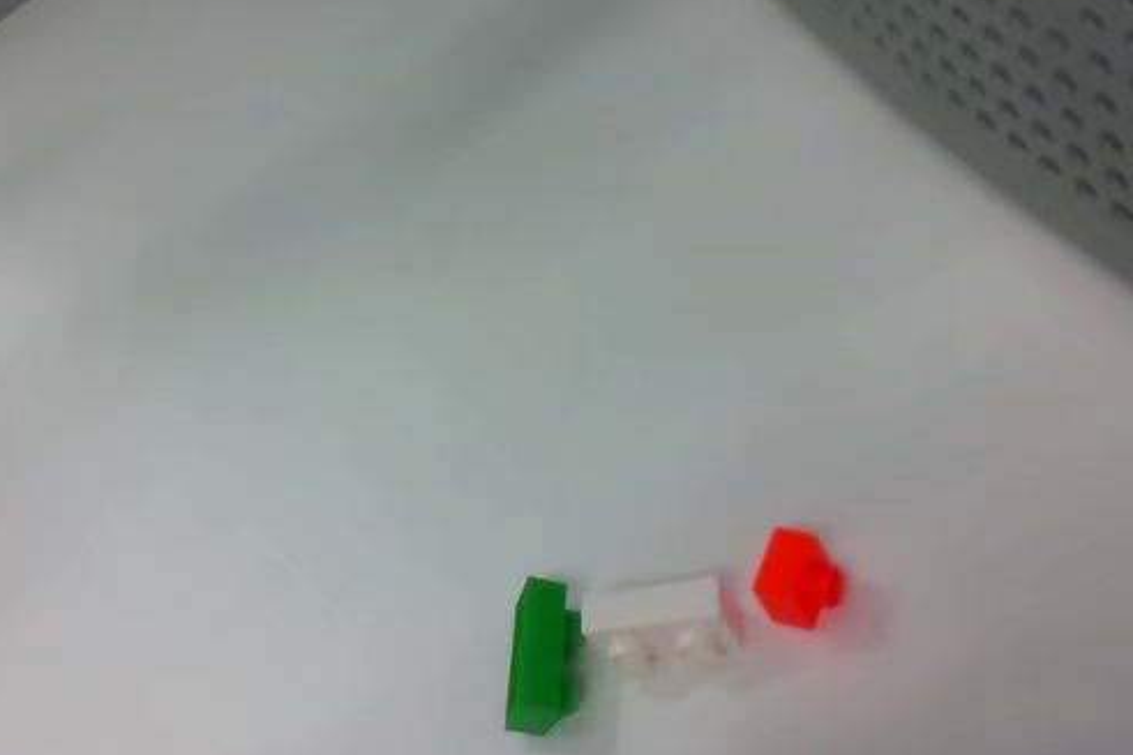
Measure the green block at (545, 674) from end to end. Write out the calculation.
True size ≈ 3.3 cm
Edge pixels: (540, 735), (554, 584)
Size in pixels = sqrt((554 - 540)^2 + (735 - 584)^2) = 152 px
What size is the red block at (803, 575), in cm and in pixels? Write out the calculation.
True size ≈ 1.9 cm
Edge pixels: (785, 622), (818, 538)
Size in pixels = sqrt((818 - 785)^2 + (622 - 538)^2) = 90 px
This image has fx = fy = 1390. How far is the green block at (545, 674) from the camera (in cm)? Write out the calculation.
Depth = focal length * true size / size in pixels = 1390 * 3.3 / 152 = 30.2 cm
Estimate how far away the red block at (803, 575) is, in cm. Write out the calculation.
Depth = focal length * true size / size in pixels = 1390 * 1.9 / 90 = 29.3 cm
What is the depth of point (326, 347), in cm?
42.8
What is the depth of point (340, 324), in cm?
43.1
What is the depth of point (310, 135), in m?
0.500
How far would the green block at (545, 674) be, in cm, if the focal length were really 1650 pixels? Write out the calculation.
Depth = focal length * true size / size in pixels = 1650 * 3.3 / 152 = 35.8 cm
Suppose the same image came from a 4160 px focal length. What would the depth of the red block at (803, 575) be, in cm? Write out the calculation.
Depth = focal length * true size / size in pixels = 4160 * 1.9 / 90 = 87.8 cm
